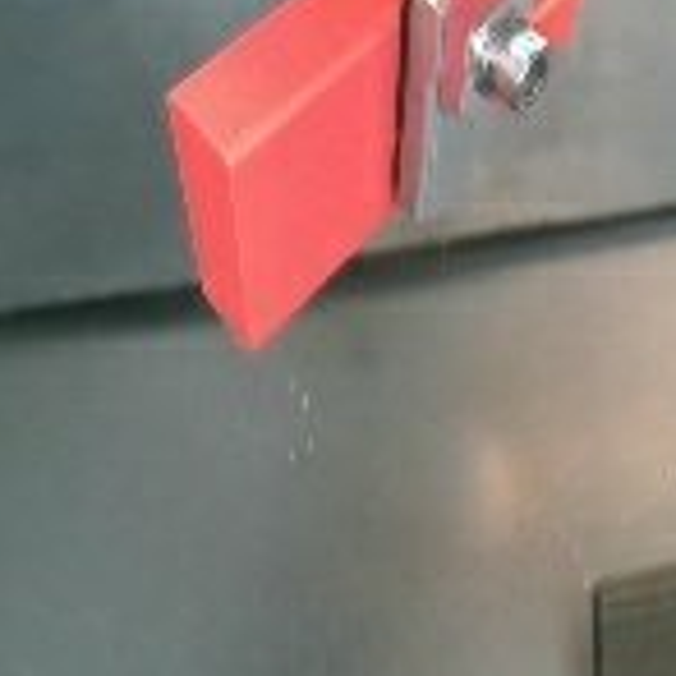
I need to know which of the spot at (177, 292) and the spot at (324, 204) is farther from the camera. the spot at (177, 292)
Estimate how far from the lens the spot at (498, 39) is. roughly 11.3 cm
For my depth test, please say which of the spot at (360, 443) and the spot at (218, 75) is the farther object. the spot at (360, 443)
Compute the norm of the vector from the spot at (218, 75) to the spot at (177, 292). roughly 18.3 cm
